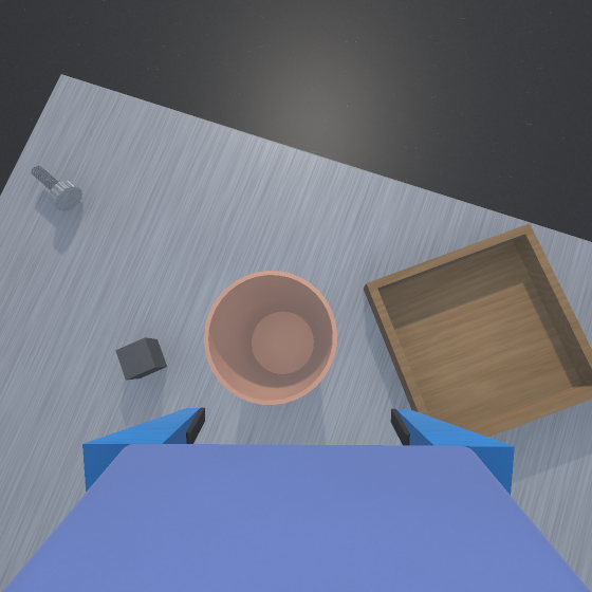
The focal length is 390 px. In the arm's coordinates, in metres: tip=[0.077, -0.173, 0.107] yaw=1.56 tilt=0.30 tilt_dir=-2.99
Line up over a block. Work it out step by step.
Block: pixel (141, 358)
Where the gripper would land: (305, 393)
Error right in the picture ≈ -0.144 m
Error up in the picture ≈ 0.021 m
Picture right, in the arm's axes = (cos(yaw), sin(yaw)) = (cos(1.56), sin(1.56)) = (0.011, 1.000)
Picture up, in the arm's axes = (-sin(yaw), cos(yaw)) = (-1.000, 0.011)
Move = error right × picture right + error up × picture up = -0.144 × (0.011, 1.000) + 0.021 × (-1.000, 0.011) = (-0.023, -0.144) m
Goal = tip + move = (0.077, -0.173) + (-0.023, -0.144) = (0.054, -0.317) m
Length of the move = √((-0.023)² + (-0.144)²) = 0.146 m
Lined up already (within 0.02 m)? 0.146 ≥ 0.02, so no
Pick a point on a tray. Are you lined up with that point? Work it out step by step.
Tray: pixel (484, 335)
Where the gripper would land: (305, 393)
Error right in the picture ≈ 0.157 m
Error up in the picture ≈ 0.044 m
Picture right, in the arm's axes = (cos(yaw), sin(yaw)) = (cos(1.56), sin(1.56)) = (0.011, 1.000)
Picture up, in the arm's axes = (-sin(yaw), cos(yaw)) = (-1.000, 0.011)
Move = error right × picture right + error up × picture up = 0.157 × (0.011, 1.000) + 0.044 × (-1.000, 0.011) = (-0.042, 0.157) m
Goal = tip + move = (0.077, -0.173) + (-0.042, 0.157) = (0.035, -0.016) m
Length of the move = √((-0.042)² + 0.157²) = 0.163 m
Lined up (within 0.02 m)? 0.163 ≥ 0.02, so no
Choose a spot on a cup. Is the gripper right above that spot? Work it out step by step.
Cup: pixel (271, 337)
Where the gripper would land: (305, 393)
Error right in the picture ≈ -0.034 m
Error up in the picture ≈ 0.041 m
Picture right, in the arm's axes = (cos(yaw), sin(yaw)) = (cos(1.56), sin(1.56)) = (0.011, 1.000)
Picture up, in the arm's axes = (-sin(yaw), cos(yaw)) = (-1.000, 0.011)
Move = error right × picture right + error up × picture up = -0.034 × (0.011, 1.000) + 0.041 × (-1.000, 0.011) = (-0.041, -0.034) m
Goal = tip + move = (0.077, -0.173) + (-0.041, -0.034) = (0.036, -0.207) m
Length of the move = √((-0.041)² + (-0.034)²) = 0.053 m
Lined up (within 0.02 m)? 0.053 ≥ 0.02, so no
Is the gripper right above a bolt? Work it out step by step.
Bolt: pixel (59, 190)
Where the gripper would land: (305, 393)
Error right in the picture ≈ -0.233 m
Error up in the picture ≈ 0.175 m
Picture right, in the arm's axes = (cos(yaw), sin(yaw)) = (cos(1.56), sin(1.56)) = (0.011, 1.000)
Picture up, in the arm's axes = (-sin(yaw), cos(yaw)) = (-1.000, 0.011)
Move = error right × picture right + error up × picture up = -0.233 × (0.011, 1.000) + 0.175 × (-1.000, 0.011) = (-0.178, -0.231) m
Goal = tip + move = (0.077, -0.173) + (-0.178, -0.231) = (-0.101, -0.404) m
Length of the move = √((-0.178)² + (-0.231)²) = 0.292 m
Lined up (within 0.02 m)? 0.292 ≥ 0.02, so no
